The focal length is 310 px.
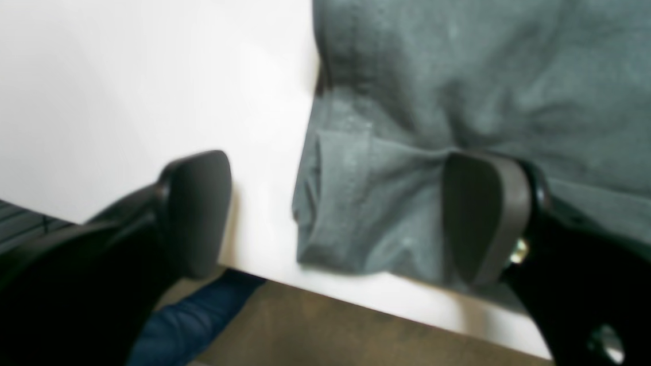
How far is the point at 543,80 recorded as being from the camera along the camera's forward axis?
9.7 centimetres

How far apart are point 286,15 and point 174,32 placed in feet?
0.160

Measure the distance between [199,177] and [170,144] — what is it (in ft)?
0.256

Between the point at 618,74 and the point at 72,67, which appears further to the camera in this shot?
the point at 72,67

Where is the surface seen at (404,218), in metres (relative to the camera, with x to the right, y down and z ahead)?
(0.032, 0.014, 0.124)

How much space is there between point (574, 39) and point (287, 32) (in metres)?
0.095

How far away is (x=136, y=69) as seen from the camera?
140mm

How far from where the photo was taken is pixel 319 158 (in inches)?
4.79

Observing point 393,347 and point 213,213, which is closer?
point 213,213

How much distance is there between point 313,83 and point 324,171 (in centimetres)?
3.4

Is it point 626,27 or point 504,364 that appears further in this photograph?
point 504,364

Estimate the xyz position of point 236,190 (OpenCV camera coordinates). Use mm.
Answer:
(-40, 4, 143)

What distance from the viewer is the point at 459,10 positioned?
0.316ft

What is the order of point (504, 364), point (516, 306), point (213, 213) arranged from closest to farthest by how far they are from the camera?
point (213, 213), point (516, 306), point (504, 364)

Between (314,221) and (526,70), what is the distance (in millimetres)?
92

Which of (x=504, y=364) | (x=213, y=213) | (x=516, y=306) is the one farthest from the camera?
(x=504, y=364)

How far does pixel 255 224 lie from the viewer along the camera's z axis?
14.5 cm

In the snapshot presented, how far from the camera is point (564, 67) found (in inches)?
3.72

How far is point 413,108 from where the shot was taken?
0.106m

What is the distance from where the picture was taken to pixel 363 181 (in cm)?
11.6

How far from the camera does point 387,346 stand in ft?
3.229

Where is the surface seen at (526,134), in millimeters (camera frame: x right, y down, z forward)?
(68, -17, 103)

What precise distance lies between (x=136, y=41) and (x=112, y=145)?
0.052 m
